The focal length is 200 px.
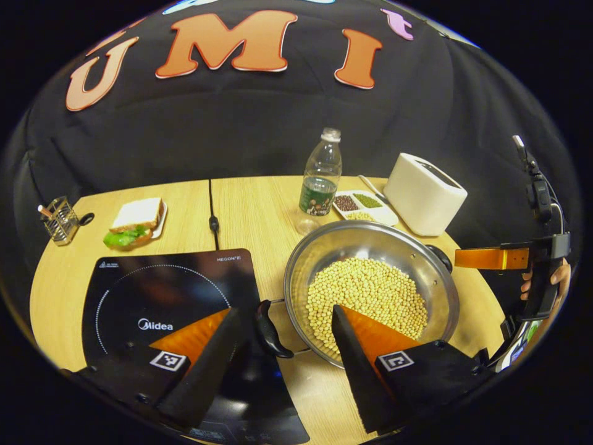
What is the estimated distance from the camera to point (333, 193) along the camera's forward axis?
1.131 feet

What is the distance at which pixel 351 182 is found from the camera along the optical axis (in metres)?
0.610

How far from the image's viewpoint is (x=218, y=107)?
16.50 inches

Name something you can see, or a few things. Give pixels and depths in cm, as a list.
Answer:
- pot (370, 290): 29.0 cm
- cooktop (165, 296): 18.7 cm

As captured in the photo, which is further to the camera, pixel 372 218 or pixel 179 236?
pixel 372 218

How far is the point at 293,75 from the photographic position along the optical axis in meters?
0.395

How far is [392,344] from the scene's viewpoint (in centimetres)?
8.1

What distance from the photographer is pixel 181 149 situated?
0.476m

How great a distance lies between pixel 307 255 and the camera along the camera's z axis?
0.910 feet

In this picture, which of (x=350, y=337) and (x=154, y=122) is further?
(x=154, y=122)

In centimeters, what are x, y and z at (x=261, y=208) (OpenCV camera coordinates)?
(-8.1, -3.7, 45.4)

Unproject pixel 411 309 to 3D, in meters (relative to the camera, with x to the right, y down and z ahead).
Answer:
(0.195, 0.161, 0.258)

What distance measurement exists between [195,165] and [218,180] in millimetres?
101

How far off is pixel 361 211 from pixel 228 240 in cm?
31.0

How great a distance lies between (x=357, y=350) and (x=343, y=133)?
654mm

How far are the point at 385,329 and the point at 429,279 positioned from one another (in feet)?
0.835

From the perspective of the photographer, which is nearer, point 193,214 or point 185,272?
point 185,272

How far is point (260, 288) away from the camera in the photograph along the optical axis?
286 mm
